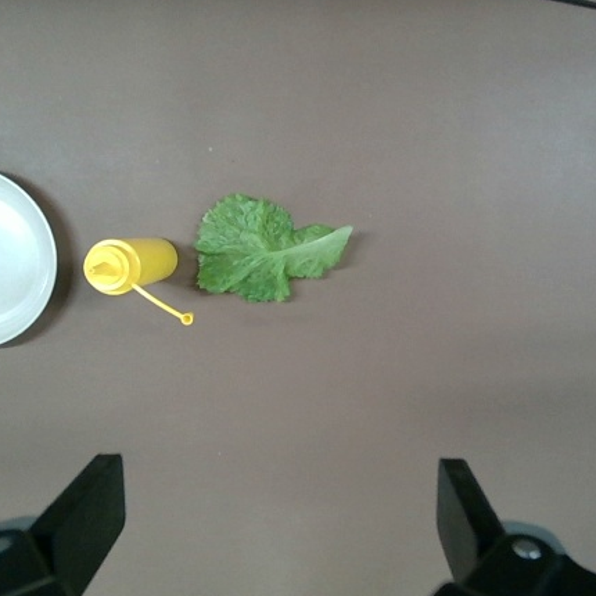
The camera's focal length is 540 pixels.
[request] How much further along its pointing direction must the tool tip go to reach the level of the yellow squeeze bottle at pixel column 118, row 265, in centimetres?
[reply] approx. 28.6 cm
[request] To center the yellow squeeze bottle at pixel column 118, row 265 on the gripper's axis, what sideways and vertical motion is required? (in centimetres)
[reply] left: 15.4 cm; up: 3.5 cm
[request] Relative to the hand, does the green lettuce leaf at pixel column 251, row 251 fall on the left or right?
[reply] left
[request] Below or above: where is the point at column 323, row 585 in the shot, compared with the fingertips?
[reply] below
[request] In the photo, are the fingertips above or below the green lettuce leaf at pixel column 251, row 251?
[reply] below
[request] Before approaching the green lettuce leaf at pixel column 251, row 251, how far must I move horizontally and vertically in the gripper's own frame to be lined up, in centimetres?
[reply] left: 5.9 cm; up: 3.7 cm
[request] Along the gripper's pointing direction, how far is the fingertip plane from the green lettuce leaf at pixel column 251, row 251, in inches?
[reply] approx. 16.4 in
